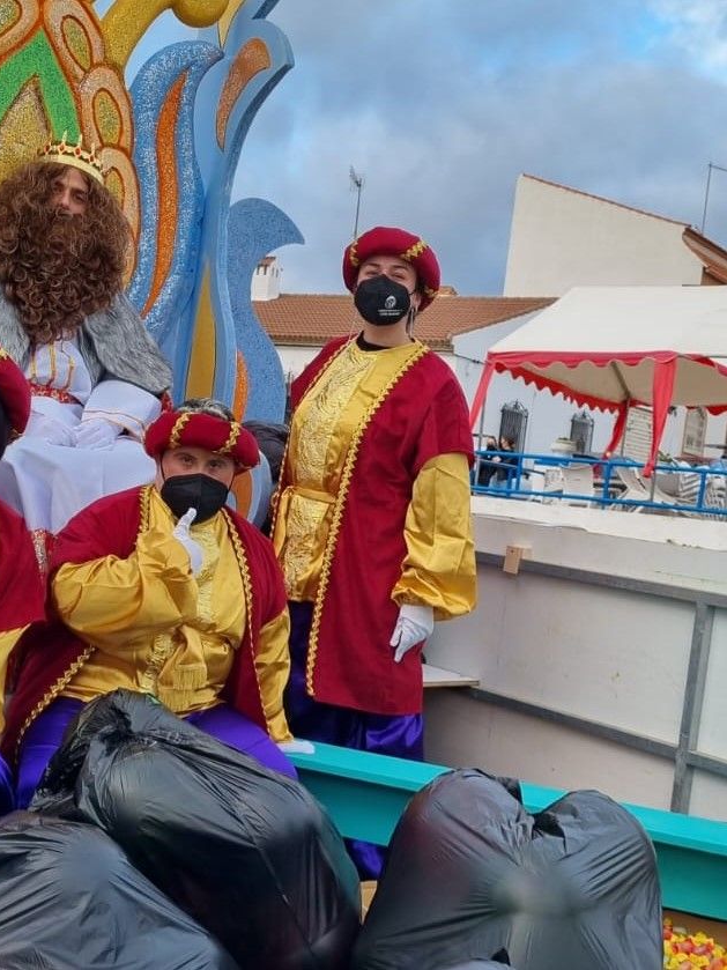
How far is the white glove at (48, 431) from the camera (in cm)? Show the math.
Edge pixels: (21, 437), (73, 442)
Real span ≈ 14.0 cm
Apparent span = √((73 − 21)² + (442 − 437)²) = 52 px
Focal length ≈ 1150 px
Depth = focal length × real span / apparent span = 1150 × 14.0 / 52 = 309.6 cm
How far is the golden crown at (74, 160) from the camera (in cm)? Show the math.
Edge pixels: (41, 154), (105, 180)
Real span ≈ 20.2 cm
Apparent span = √((105 − 41)² + (180 − 154)²) = 69 px
Depth = focal length × real span / apparent span = 1150 × 20.2 / 69 = 336.7 cm
